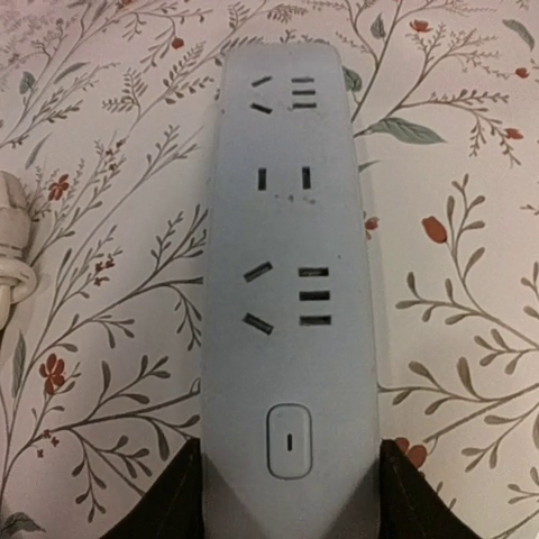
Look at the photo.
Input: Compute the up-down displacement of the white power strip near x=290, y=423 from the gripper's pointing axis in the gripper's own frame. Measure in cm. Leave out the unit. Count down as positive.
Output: -1.7
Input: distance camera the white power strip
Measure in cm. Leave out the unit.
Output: 8.5
